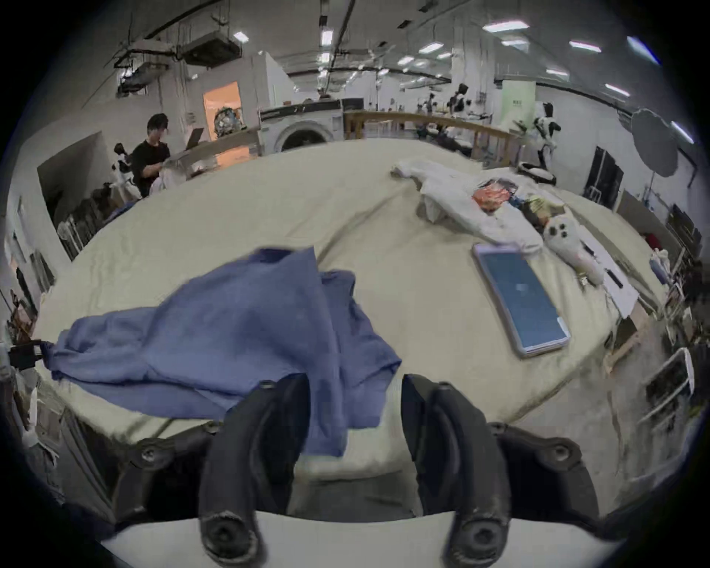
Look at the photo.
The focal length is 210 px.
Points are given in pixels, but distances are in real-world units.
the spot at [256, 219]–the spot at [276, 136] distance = 1340 mm
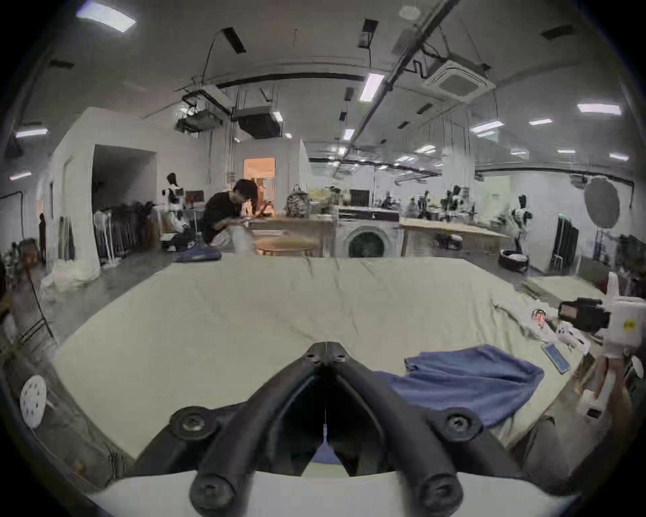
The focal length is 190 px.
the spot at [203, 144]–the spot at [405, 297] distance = 7071 mm
